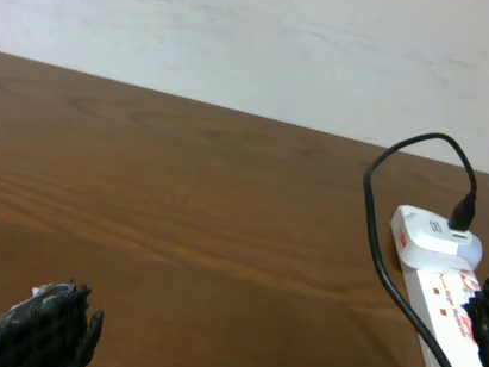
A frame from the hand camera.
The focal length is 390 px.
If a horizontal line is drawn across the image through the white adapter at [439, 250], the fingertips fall below it.
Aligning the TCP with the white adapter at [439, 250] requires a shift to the right.
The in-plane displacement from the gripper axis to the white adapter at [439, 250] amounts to 139 millimeters to the right and 119 millimeters down.
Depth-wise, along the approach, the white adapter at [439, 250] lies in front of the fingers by 200 millimeters.
